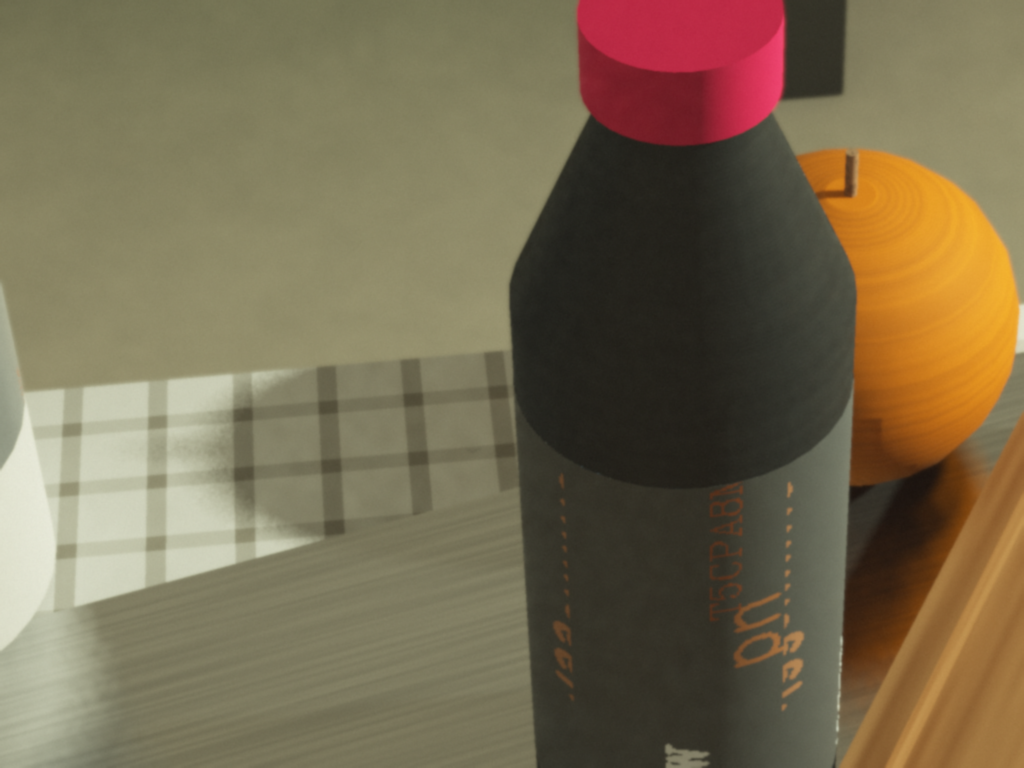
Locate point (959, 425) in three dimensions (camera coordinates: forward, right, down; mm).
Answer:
(566, 87, 8)

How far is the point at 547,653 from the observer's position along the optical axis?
0.49m

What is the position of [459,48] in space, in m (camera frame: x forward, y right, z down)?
(2.193, -0.040, -0.253)

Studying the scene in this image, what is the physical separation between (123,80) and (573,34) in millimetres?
341

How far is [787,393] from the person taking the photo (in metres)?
0.44

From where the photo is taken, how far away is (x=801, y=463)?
45.3 cm

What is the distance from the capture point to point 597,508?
1.497ft

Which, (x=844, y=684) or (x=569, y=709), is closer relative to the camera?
(x=569, y=709)

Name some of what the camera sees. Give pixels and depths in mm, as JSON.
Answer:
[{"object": "bottle", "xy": [683, 409], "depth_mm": 436}]

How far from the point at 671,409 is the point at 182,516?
0.19 meters

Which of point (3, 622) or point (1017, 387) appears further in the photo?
point (1017, 387)

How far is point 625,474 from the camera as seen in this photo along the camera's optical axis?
0.45m

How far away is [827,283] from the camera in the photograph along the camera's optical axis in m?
0.44

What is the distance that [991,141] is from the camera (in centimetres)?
208.0

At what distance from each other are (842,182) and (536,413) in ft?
0.44

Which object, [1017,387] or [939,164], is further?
[939,164]

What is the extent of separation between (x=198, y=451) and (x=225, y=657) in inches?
2.36

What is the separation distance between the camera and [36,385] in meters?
1.93
